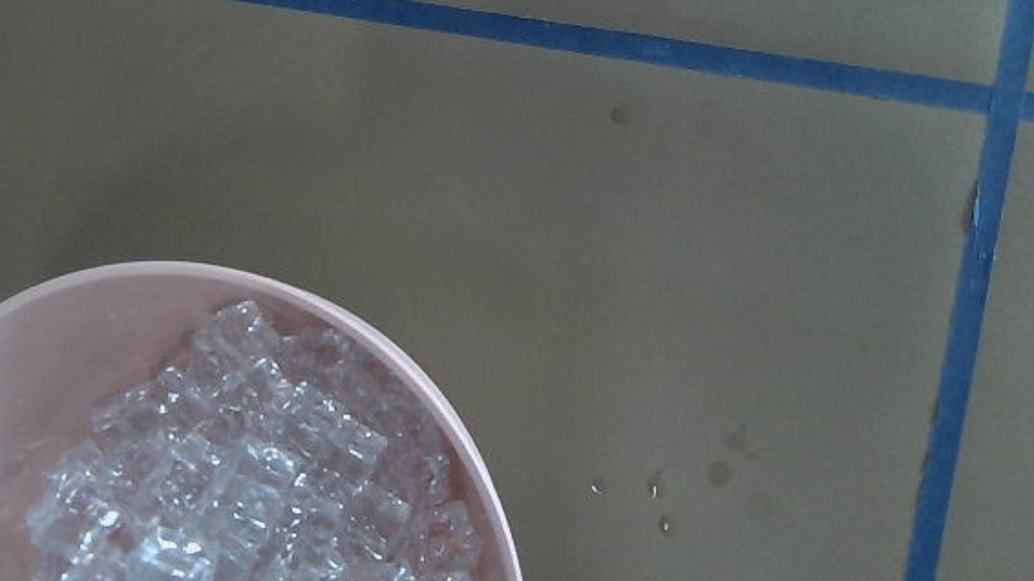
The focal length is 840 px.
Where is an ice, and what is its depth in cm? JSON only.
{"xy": [263, 479], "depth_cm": 27.9}
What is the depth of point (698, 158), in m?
0.307
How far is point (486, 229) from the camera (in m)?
0.318
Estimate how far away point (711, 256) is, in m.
0.306
